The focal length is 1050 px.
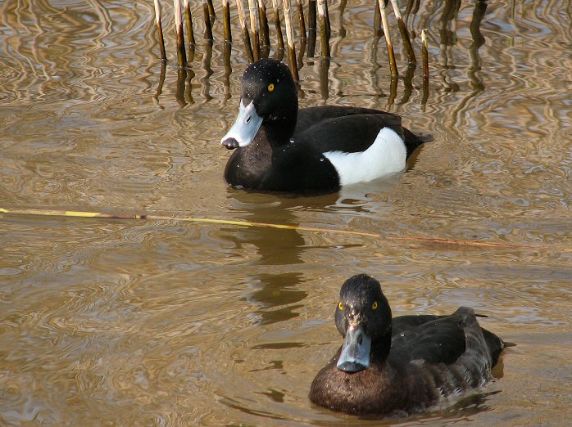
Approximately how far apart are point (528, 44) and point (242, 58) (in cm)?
305

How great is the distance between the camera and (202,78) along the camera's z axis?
10.3 metres

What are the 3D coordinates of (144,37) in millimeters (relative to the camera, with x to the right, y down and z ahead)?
(-1551, -1938, 11531)

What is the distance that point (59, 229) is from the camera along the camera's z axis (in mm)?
6977

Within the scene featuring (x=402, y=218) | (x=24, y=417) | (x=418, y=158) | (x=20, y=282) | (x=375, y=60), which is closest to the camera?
(x=24, y=417)

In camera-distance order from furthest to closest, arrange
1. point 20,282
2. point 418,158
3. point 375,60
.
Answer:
point 375,60 > point 418,158 > point 20,282

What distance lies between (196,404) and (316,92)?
5.54 metres

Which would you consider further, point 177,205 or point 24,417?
point 177,205

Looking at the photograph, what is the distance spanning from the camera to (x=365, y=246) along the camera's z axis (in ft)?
22.0

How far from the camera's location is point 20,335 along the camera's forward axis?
18.1 ft

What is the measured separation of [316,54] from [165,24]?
1.93 m

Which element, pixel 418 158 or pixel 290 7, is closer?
pixel 418 158

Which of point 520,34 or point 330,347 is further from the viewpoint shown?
point 520,34

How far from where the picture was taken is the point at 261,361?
521 cm

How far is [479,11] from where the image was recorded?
12227 mm

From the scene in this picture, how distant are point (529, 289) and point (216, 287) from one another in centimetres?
179

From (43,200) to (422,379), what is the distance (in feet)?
11.8

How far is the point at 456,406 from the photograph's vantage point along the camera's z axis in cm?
493

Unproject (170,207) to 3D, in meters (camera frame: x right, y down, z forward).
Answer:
(-0.81, -0.04, 7.39)

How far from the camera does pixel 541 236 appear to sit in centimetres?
684

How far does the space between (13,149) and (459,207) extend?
3.59 m

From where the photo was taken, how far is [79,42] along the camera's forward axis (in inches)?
445

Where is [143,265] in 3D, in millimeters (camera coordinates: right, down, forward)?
(-875, 318, 6430)
